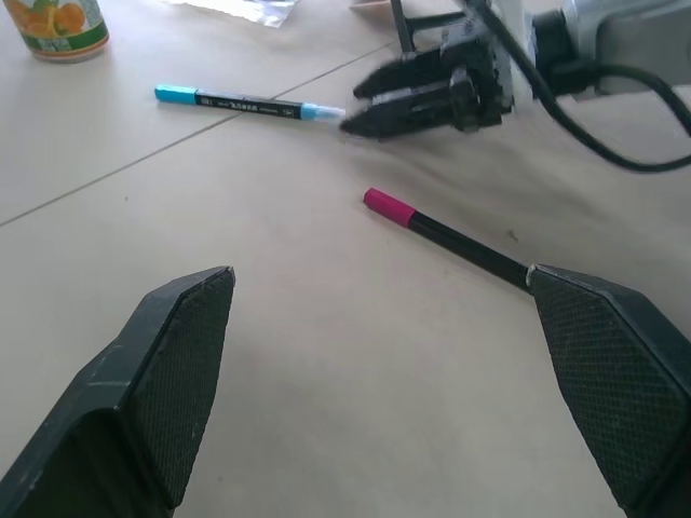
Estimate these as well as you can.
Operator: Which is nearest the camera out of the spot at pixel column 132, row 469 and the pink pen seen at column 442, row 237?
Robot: spot at pixel column 132, row 469
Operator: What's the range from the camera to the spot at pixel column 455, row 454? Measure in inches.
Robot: 6.2
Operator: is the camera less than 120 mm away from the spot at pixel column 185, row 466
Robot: yes
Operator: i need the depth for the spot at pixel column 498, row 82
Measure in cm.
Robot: 23.6
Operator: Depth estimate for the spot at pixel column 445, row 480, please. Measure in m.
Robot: 0.152
